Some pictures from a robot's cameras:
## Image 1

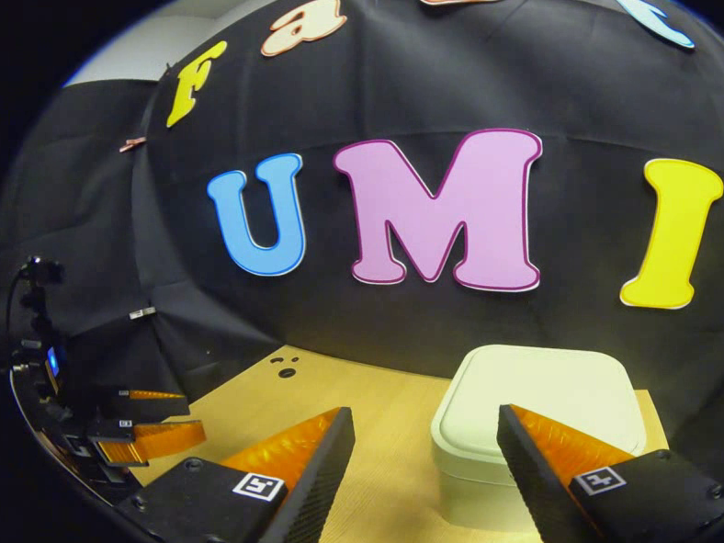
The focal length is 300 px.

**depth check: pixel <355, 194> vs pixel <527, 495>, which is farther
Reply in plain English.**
Pixel <355, 194> sits farther back.

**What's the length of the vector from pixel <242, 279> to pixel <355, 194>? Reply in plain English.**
They're about 44.3 cm apart.

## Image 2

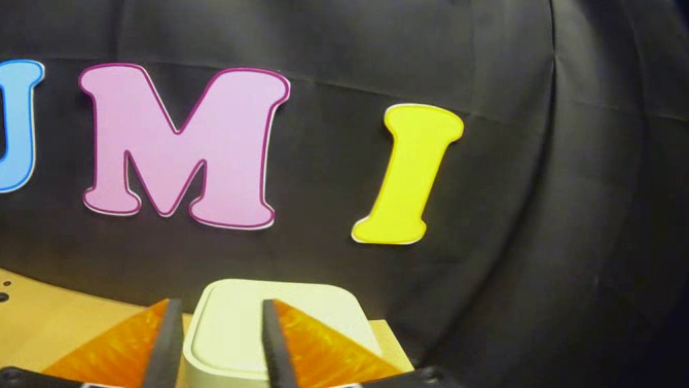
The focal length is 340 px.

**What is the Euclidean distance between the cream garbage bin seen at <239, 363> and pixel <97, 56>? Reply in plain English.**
Straight line: 52.5 cm.

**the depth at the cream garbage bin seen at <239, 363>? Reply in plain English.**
26.0 cm or so.

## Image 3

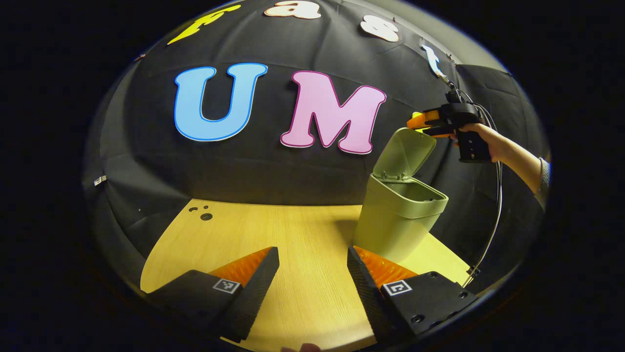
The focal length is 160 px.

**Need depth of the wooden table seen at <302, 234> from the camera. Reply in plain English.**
That's 51.3 cm.

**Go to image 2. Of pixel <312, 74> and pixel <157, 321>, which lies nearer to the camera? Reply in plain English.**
Should be pixel <157, 321>.

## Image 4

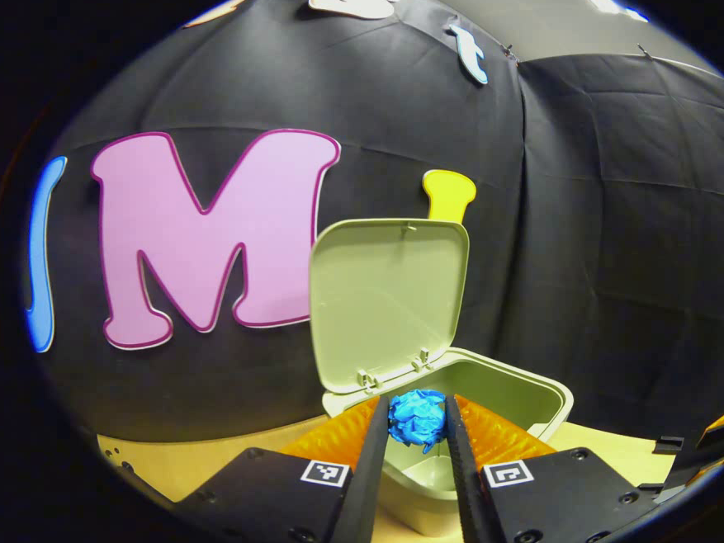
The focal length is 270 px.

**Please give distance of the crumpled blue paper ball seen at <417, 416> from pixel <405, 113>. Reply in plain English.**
Best guess: 51.6 cm.

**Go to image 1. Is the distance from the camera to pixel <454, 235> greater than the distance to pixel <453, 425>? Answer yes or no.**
Yes

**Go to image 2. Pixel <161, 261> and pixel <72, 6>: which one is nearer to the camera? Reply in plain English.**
Pixel <72, 6>, it seems.

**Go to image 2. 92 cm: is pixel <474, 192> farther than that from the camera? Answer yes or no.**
No

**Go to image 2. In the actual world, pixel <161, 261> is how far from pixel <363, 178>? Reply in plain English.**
roughly 42.0 cm

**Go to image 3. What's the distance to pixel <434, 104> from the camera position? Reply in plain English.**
Roughly 56.0 cm from the viewpoint.

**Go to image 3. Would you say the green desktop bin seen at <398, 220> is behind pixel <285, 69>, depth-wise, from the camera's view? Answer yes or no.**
No

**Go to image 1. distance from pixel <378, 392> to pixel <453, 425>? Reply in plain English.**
I get 49.1 cm.

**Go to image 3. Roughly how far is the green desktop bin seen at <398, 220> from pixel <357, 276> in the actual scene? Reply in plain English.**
Estimated: 26.7 cm.

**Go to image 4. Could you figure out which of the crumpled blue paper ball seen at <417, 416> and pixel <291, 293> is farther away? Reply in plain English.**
Pixel <291, 293>.

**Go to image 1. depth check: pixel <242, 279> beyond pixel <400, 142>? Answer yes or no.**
Yes

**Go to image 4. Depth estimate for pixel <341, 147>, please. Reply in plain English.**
The camera is 35.6 cm from pixel <341, 147>.

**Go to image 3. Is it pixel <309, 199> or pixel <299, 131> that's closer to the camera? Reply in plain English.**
Pixel <299, 131>, by the look of it.

